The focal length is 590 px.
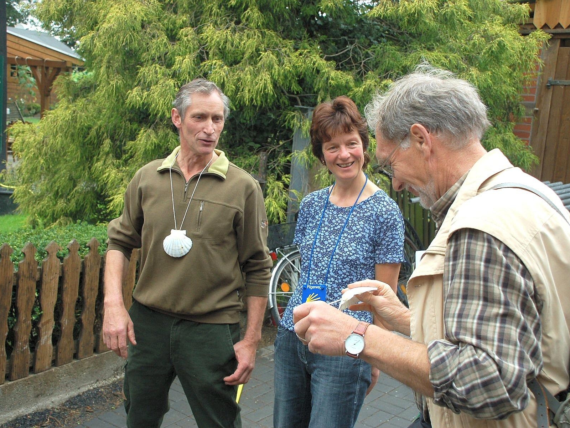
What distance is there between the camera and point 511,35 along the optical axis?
5994 mm

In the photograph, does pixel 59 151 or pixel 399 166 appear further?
pixel 59 151

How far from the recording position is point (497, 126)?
21.8 feet

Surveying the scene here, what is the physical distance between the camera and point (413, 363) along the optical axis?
55.8 inches

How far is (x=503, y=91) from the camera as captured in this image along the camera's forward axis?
607cm

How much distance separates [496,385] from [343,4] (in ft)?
16.4

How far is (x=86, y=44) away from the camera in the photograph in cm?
553

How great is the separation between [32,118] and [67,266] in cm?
2547

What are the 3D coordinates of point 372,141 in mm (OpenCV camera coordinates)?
(734, -614, 4950)

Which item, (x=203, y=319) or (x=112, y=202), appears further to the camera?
(x=112, y=202)

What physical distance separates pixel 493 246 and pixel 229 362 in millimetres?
1709

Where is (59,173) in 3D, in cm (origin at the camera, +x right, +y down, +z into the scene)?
(-228, -41, 595)

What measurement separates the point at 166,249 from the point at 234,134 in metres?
3.26

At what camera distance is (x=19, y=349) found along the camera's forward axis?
3.72 meters

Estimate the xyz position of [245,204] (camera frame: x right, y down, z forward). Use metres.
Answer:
(-0.19, -0.05, 2.81)

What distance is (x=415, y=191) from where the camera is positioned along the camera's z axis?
5.83 ft

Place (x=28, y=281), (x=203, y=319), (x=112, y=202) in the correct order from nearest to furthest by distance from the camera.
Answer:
(x=203, y=319) < (x=28, y=281) < (x=112, y=202)

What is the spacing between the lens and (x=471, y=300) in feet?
4.39

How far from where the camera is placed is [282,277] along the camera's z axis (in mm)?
5250

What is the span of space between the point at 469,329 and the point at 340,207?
1482mm

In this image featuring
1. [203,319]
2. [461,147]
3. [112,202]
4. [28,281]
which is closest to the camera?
[461,147]

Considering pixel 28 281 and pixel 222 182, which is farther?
pixel 28 281

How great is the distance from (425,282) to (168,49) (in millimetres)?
4394
